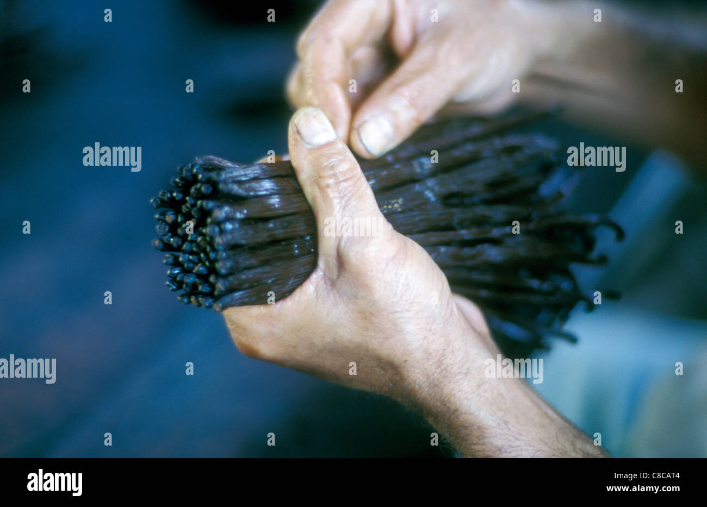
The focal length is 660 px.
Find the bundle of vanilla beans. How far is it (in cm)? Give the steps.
Location: (423, 199)
Edge pixels: (158, 224), (618, 227)
Span in pixels = √((618 - 158)² + (227 - 224)²) = 460 px
Real span ≈ 18.0 cm
Distance from the camera = focal length · real span / span in pixels = 660 · 18.0 / 460 = 25.8 cm
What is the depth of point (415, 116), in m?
0.243
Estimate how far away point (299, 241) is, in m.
0.219
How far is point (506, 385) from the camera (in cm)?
22.5
